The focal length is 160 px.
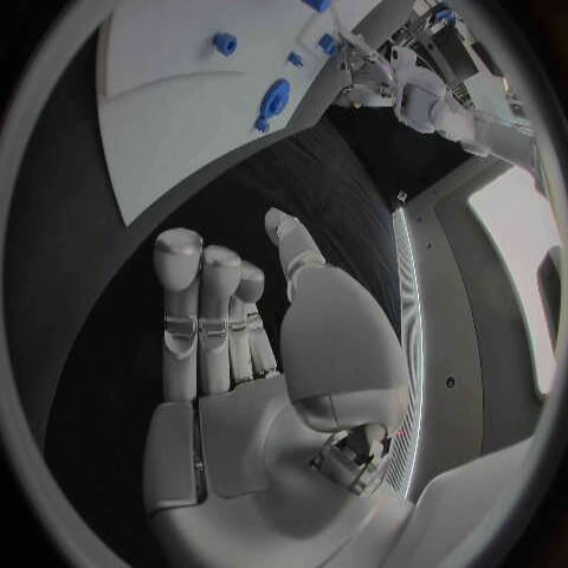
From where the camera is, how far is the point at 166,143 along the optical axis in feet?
0.358

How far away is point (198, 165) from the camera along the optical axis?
0.597 feet

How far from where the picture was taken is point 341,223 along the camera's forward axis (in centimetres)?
130.4

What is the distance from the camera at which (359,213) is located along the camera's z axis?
1.608 metres

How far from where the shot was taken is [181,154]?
0.460 ft

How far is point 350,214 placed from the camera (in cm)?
147.0

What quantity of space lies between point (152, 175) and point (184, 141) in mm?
45

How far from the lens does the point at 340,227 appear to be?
1.269 metres

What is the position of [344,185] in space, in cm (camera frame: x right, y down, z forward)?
(73.3, -88.8, 158.3)

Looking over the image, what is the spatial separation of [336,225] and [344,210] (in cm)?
29.7

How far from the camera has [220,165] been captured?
0.872 ft

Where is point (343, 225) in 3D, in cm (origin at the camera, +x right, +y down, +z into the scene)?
(57.0, -41.7, 132.3)

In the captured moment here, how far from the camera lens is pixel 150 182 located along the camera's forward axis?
4.91 inches

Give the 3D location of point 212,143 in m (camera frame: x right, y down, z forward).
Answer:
(-0.091, -0.152, 0.174)
